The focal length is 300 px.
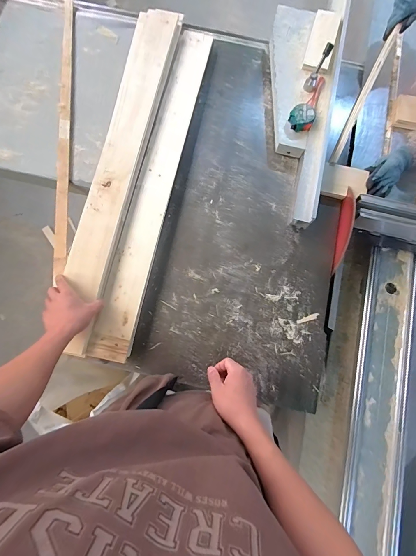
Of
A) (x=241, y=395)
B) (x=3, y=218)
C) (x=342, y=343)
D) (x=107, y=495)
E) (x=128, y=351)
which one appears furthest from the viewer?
(x=3, y=218)

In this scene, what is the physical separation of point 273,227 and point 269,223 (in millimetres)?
15

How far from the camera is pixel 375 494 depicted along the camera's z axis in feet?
2.470

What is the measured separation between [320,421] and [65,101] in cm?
113.5

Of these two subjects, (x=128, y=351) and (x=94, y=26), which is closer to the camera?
(x=128, y=351)

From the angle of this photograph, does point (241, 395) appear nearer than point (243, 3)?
Yes

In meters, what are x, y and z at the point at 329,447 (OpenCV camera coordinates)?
(0.340, 0.475, 0.829)

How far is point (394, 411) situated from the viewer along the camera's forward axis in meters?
0.806

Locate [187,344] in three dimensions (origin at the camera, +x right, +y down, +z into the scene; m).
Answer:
(-0.050, 0.161, 0.721)

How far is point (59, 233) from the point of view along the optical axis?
2.394 ft

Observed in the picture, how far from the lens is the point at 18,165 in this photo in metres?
0.753

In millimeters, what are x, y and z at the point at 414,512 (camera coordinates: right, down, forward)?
(722, 816, 1032)

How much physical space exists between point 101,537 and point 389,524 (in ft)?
2.800

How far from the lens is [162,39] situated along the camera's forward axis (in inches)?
31.10

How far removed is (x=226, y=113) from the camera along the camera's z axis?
862 millimetres

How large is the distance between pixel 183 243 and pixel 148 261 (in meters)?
0.114

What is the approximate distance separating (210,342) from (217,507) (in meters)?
0.453

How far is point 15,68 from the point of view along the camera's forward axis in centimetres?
80.3

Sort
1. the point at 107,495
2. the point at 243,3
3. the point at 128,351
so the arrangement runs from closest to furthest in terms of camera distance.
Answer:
1. the point at 107,495
2. the point at 128,351
3. the point at 243,3

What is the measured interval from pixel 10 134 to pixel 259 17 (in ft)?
6.289

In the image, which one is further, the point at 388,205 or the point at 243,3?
the point at 243,3

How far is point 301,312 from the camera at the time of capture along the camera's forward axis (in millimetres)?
757

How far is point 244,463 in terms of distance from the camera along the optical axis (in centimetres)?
40.1
